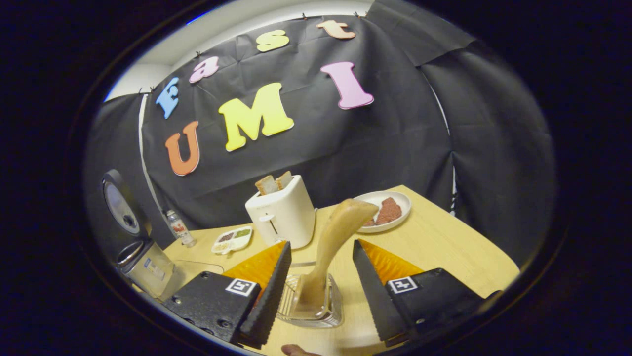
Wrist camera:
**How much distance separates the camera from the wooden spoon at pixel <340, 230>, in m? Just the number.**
0.112

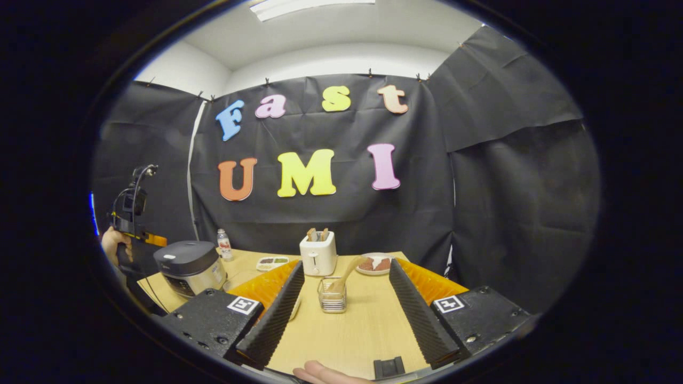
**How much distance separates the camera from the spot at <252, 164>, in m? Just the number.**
0.995

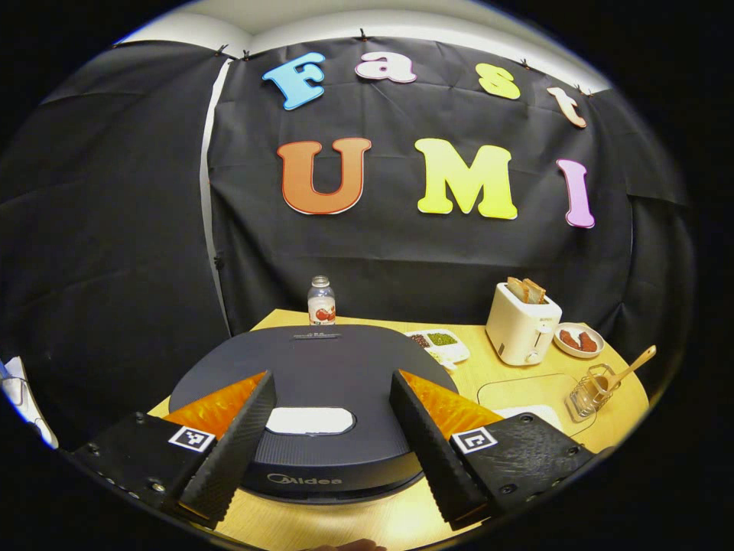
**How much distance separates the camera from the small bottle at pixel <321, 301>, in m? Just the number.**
0.546

